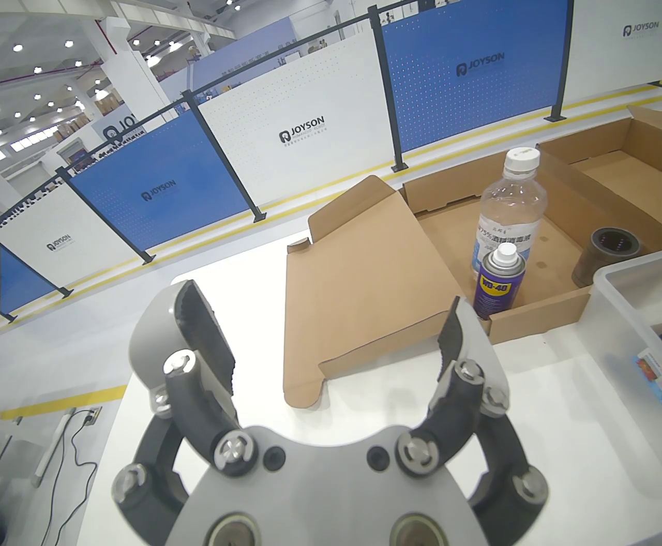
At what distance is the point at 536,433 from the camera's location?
0.768 feet

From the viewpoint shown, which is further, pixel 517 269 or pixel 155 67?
pixel 155 67

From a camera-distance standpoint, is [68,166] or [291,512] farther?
[68,166]

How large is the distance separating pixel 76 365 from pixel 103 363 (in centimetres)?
36.6

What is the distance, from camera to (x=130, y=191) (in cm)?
230.2

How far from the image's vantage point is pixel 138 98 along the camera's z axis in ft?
8.144

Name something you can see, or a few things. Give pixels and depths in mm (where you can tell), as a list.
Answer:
- clear bottle [509,206]
- blue spray can [497,285]: 266 mm
- dark cylinder [610,253]

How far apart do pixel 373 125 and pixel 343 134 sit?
0.265 m

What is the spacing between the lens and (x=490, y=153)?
2.032m

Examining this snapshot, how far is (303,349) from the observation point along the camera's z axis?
375mm

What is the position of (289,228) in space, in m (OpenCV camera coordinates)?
(-0.311, -0.478, 2.198)

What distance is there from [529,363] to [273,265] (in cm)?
46.6

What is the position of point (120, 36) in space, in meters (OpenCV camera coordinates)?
(-2.027, -2.439, 2.176)

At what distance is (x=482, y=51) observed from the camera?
5.718ft

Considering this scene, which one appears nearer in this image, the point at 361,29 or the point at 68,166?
the point at 361,29

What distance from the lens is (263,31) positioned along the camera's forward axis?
7.210 ft

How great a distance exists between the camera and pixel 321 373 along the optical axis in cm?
33.6

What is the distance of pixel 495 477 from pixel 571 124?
3190mm
